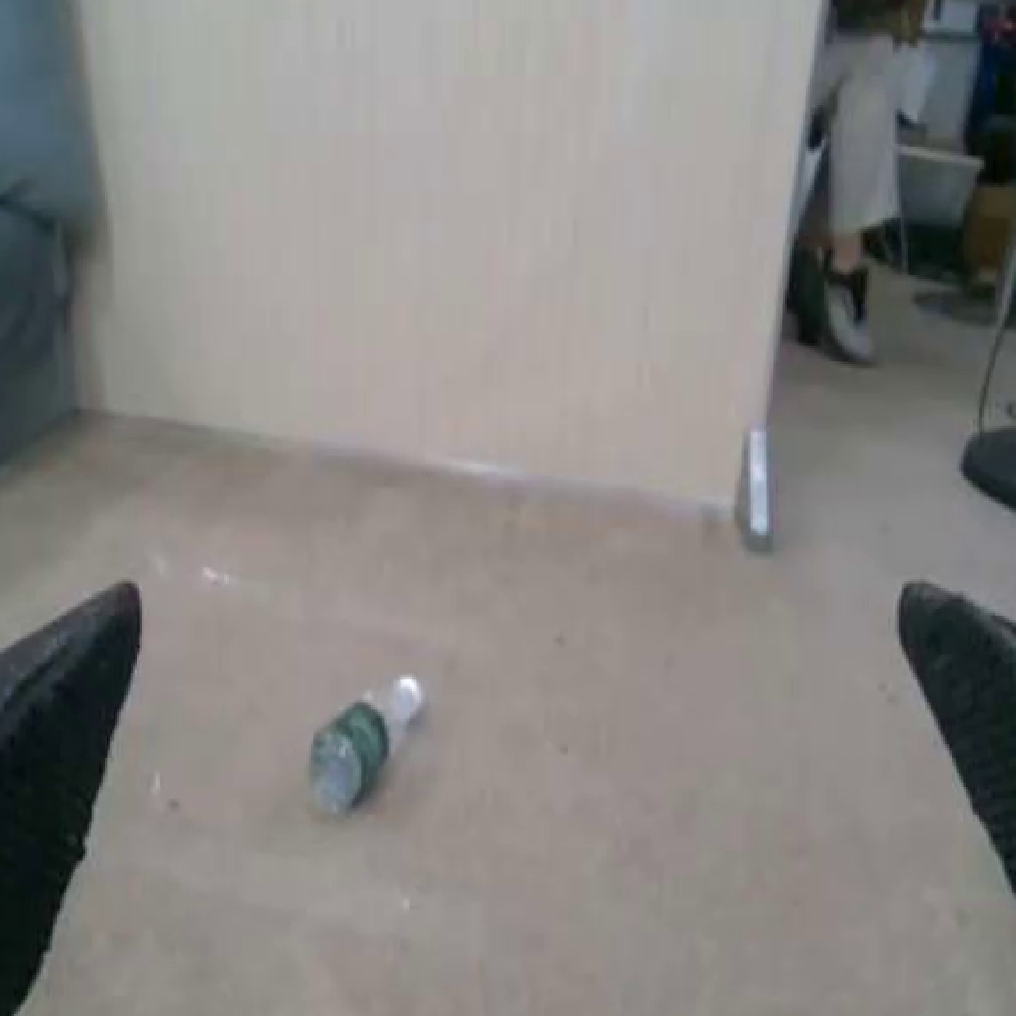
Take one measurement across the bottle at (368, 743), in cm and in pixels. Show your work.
Actual size ≈ 6.4 cm
Endpoints: (332, 719), (388, 757)
Size in pixels = √((388 - 332)² + (757 - 719)²) = 68 px
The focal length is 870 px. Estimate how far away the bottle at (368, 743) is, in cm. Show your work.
Depth = focal length · actual size / size in pixels = 870 · 6.4 / 68 = 81.9 cm
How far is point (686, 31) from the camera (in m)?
1.238
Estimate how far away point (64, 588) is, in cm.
114.2
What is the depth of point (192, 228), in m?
1.522
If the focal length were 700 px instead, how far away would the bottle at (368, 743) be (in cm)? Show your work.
Depth = focal length · actual size / size in pixels = 700 · 6.4 / 68 = 65.9 cm
